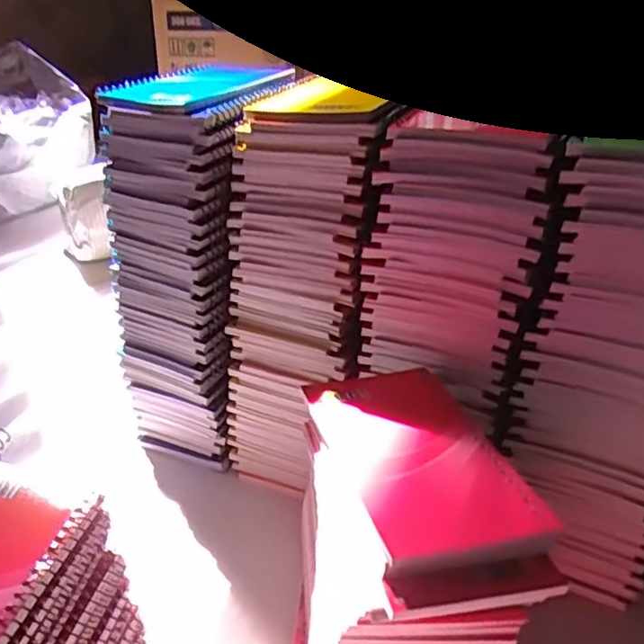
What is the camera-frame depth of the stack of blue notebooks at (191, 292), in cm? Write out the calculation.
Opposite edges: (211, 64), (147, 448)
Real size across the view: about 31.5 cm
Size in pixels = sqrt((211 - 147)^2 + (448 - 64)^2) = 389 px
Focal length: about 660 px
Distance from the camera = focal length * real size / size in pixels = 660 * 31.5 / 389 = 53.4 cm
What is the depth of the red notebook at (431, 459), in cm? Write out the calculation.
Opposite edges: (303, 389), (556, 537)
Real size across the view: about 15.3 cm
Size in pixels = sqrt((556 - 303)^2 + (537 - 389)^2) = 293 px
Distance from the camera = focal length * real size / size in pixels = 660 * 15.3 / 293 = 34.5 cm
